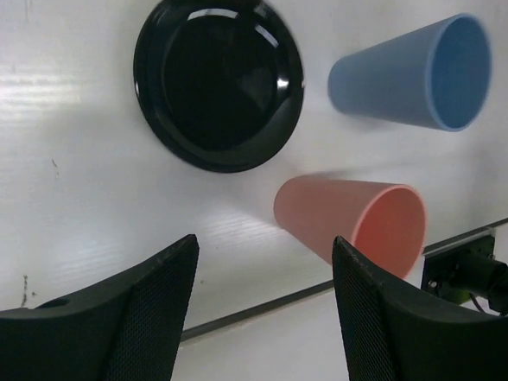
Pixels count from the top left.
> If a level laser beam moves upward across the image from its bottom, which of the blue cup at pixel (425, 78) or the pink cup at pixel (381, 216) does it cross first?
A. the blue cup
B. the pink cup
B
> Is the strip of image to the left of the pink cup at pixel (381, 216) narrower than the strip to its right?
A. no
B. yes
A
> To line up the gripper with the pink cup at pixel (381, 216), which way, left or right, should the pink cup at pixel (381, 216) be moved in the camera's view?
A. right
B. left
B
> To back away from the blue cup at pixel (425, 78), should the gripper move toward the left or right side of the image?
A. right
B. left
B
